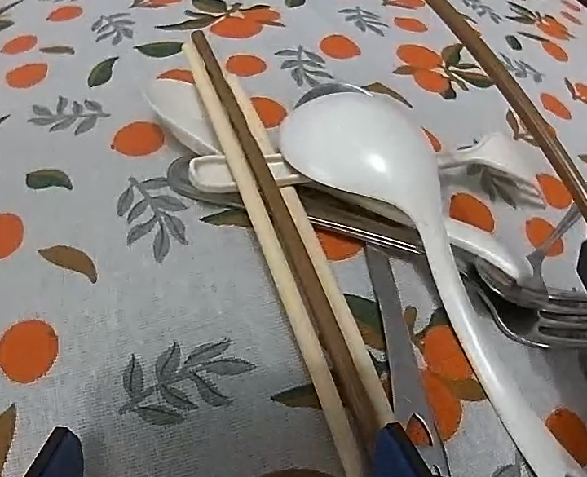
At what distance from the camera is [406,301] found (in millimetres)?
160

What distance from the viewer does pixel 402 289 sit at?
0.534 feet

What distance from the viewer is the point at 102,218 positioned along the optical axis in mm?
166

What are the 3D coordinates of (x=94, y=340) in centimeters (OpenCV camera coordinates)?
(-5.9, 3.0, 13.9)

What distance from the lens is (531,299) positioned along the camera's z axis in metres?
0.16

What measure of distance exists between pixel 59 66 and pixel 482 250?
0.21 m

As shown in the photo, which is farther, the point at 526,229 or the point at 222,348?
the point at 526,229

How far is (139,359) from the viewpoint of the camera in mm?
137

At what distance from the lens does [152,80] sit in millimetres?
217

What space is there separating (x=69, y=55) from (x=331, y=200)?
0.521 feet

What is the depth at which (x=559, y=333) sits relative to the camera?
6.31 inches

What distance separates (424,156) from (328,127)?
0.111 ft

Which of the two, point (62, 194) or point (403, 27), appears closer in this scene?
point (62, 194)

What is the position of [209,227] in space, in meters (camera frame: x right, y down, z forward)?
(-0.028, -0.004, 0.169)

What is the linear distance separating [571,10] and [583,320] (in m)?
0.35

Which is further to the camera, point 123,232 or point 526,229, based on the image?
point 526,229

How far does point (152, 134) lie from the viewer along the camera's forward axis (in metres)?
0.19

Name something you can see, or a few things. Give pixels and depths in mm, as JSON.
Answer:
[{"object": "worktop", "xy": [148, 320], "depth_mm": 145}]
